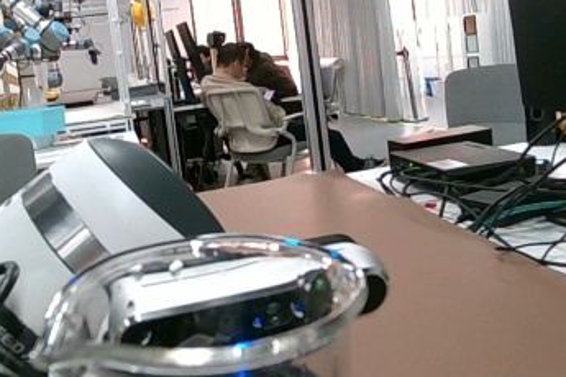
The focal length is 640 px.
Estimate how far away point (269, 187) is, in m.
1.323
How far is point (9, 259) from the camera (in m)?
0.296
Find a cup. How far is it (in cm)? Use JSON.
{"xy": [200, 351], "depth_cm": 10.1}
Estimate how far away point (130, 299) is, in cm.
13.4
